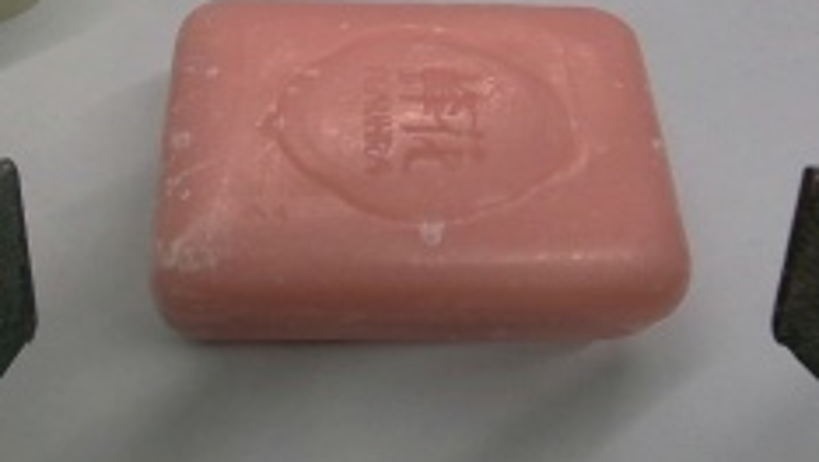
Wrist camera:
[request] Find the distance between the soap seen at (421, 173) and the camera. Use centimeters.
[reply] 10.6 cm
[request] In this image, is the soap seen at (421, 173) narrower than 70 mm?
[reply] yep
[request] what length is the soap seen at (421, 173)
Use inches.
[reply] 2.8 in
